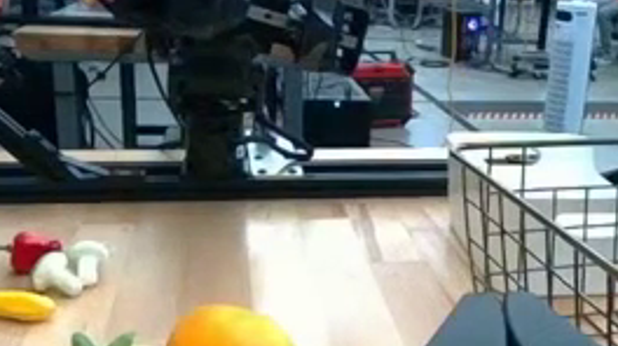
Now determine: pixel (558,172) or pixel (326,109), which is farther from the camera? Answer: pixel (326,109)
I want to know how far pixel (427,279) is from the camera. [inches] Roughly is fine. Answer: 26 in
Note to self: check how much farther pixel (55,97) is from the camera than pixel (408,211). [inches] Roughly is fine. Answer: 55 in
